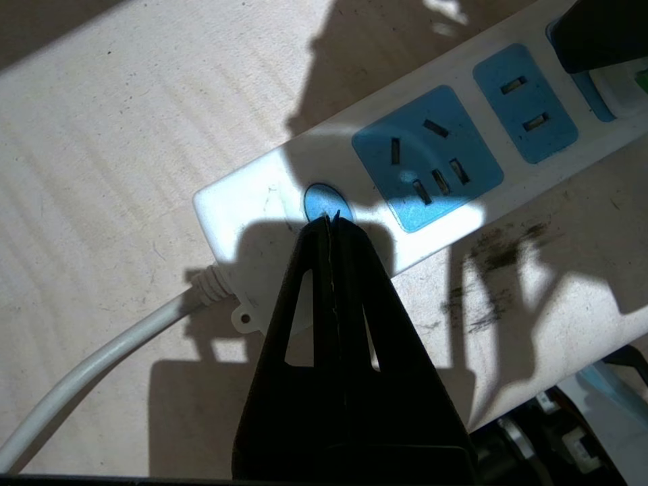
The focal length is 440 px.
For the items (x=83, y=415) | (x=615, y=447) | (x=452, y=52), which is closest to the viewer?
(x=452, y=52)

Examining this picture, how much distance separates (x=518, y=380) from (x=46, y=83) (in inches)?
9.30

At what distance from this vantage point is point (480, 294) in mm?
189

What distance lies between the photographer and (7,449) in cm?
16.9

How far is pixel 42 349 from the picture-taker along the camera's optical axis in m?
0.186

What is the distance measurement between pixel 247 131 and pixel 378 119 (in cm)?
6.3

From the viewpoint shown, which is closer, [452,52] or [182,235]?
[452,52]

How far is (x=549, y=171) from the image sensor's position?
0.156 meters

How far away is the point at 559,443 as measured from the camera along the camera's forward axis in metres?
0.682

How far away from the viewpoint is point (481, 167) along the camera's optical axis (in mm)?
155

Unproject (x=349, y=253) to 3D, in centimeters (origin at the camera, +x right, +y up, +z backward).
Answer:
(0.7, -0.3, -11.9)

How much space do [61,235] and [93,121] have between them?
0.051 meters

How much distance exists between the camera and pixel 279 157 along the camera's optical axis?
147mm

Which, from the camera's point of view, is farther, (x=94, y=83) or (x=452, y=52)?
(x=94, y=83)

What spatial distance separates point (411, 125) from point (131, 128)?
118 mm

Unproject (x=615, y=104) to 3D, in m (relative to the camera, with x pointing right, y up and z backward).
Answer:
(0.097, 0.046, -0.157)

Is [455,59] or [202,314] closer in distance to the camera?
[455,59]

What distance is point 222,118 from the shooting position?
7.47 inches

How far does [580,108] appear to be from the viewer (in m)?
0.157

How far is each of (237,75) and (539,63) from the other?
4.54 inches

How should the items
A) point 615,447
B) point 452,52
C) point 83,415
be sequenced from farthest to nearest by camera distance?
point 615,447 > point 83,415 > point 452,52

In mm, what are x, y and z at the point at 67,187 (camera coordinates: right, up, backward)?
(-111, 24, -188)

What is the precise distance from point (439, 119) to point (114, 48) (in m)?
0.142
